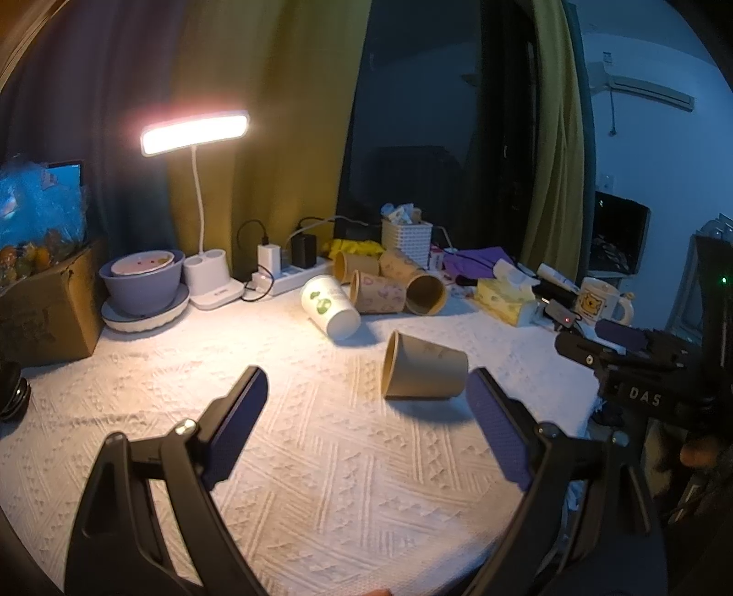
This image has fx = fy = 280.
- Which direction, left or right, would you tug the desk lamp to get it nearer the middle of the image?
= right
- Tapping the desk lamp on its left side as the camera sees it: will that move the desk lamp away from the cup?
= no
